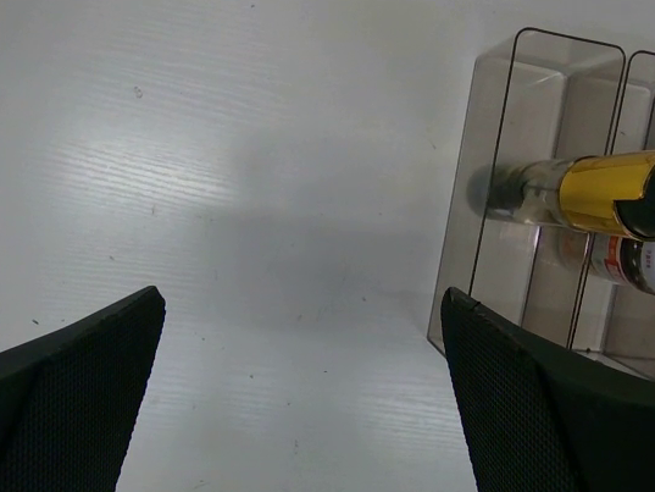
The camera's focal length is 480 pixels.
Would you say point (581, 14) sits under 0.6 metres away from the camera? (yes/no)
yes
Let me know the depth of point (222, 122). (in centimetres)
33 centimetres or so.
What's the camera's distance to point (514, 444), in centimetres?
It's 9 centimetres away.
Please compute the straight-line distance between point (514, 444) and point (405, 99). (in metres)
It's about 0.30 metres.
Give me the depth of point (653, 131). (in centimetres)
Somewhere near 39 centimetres.
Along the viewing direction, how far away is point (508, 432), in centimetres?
Looks like 10 centimetres.
